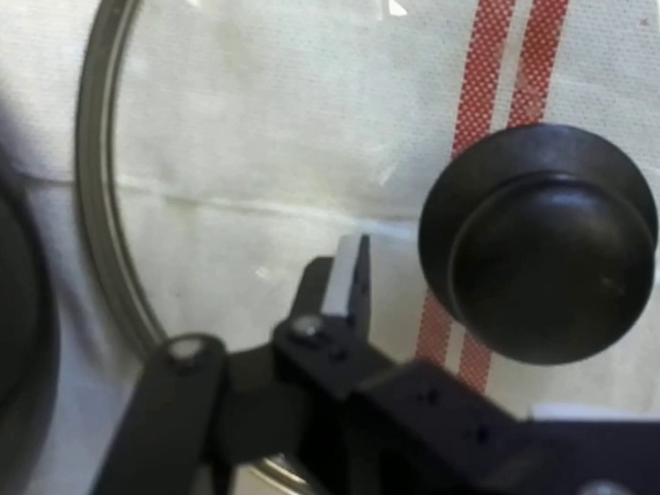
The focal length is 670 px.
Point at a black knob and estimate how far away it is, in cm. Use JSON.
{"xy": [538, 223], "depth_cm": 14.9}
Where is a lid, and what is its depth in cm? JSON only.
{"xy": [372, 7], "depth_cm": 18.3}
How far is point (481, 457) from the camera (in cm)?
8.1
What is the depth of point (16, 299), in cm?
16.8
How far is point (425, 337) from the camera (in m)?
0.215
